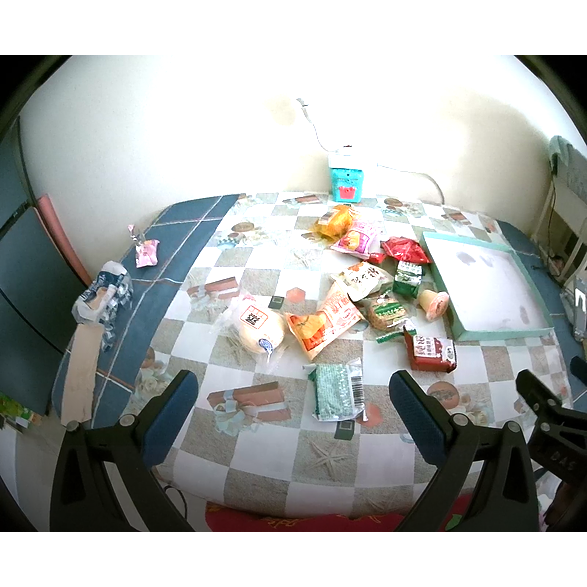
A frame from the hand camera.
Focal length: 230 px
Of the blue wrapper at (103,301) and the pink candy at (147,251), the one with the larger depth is the pink candy.
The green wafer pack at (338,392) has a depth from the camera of 0.220 m.
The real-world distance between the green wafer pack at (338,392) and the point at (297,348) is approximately 0.085 m.
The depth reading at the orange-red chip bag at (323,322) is 0.265 m.
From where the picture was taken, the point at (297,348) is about 0.286 m away.
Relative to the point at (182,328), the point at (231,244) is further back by 0.120 m.
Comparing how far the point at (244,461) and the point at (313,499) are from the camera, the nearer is the point at (313,499).
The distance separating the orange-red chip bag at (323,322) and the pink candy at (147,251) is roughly 0.416 m.
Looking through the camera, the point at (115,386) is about 0.258 m away.
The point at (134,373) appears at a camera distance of 0.273 m.
